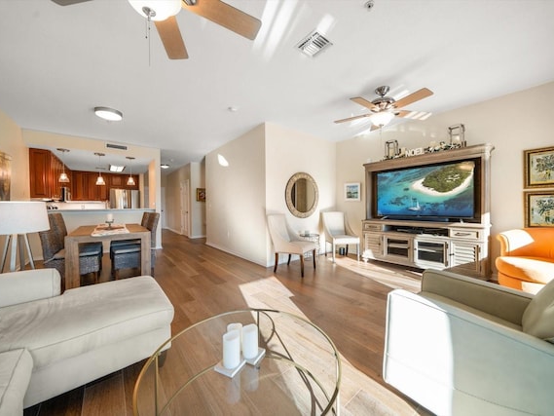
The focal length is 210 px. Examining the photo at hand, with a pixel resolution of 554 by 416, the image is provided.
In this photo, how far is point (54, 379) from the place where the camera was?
3.71 ft

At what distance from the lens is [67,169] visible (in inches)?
280

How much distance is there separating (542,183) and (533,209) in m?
0.34

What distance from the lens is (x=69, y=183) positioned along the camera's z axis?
724cm

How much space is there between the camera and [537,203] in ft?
8.68

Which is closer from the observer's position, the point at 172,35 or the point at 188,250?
the point at 172,35

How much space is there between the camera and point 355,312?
2.17m

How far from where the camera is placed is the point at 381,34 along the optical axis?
5.96 ft

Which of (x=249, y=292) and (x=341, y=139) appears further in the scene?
(x=341, y=139)

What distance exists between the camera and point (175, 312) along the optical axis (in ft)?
7.26

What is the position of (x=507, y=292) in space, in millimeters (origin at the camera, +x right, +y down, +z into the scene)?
(1427, 523, 1278)

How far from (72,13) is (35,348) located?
2.25 meters

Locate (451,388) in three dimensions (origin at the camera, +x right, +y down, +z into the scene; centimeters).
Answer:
(80, 82, 95)

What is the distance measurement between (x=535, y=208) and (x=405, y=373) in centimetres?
320

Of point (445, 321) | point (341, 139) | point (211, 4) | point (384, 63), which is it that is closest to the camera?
point (445, 321)

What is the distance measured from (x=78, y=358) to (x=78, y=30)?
2436 millimetres

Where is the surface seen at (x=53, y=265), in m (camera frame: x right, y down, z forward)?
(-2.78, 0.71, 2.70)

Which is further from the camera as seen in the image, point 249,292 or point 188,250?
point 188,250

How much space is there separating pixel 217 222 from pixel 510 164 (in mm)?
5453

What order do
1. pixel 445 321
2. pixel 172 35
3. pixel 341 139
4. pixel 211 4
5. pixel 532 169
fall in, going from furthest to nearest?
pixel 341 139 → pixel 532 169 → pixel 172 35 → pixel 211 4 → pixel 445 321

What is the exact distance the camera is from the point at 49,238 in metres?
2.66

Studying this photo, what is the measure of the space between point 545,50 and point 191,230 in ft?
25.2

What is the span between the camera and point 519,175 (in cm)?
279
